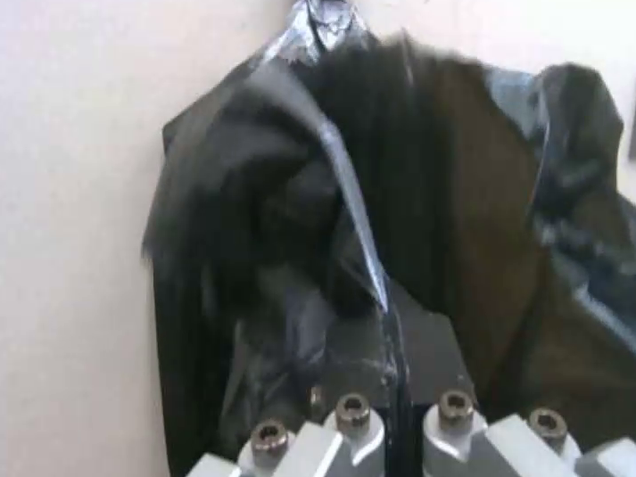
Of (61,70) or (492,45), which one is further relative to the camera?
(492,45)

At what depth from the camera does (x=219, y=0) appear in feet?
1.22

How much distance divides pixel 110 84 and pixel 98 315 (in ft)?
0.46

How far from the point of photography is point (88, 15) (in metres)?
0.34

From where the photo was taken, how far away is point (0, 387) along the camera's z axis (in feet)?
1.15

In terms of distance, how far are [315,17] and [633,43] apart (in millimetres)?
441

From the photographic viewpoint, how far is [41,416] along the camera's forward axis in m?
0.36

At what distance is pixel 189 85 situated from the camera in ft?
1.21

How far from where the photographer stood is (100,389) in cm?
37.9

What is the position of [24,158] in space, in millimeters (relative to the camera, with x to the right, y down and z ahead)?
(-217, -44, 339)

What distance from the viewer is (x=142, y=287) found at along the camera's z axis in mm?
380

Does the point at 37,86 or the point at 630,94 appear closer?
the point at 37,86

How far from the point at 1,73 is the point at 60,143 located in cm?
4.9

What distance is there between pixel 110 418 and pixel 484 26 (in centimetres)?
46.9

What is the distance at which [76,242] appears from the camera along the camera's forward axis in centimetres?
35.9

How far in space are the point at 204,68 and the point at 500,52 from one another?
0.32 meters

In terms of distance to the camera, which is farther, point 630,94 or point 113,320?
point 630,94

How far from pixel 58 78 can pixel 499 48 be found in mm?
422

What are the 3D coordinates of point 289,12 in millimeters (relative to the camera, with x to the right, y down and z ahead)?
(-24, -146, 388)

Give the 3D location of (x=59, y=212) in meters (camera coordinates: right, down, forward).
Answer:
(-0.200, -0.014, 0.352)

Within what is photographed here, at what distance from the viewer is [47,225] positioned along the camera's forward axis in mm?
350
